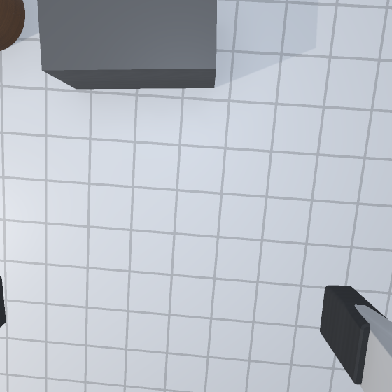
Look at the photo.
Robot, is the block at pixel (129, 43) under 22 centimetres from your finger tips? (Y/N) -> Y
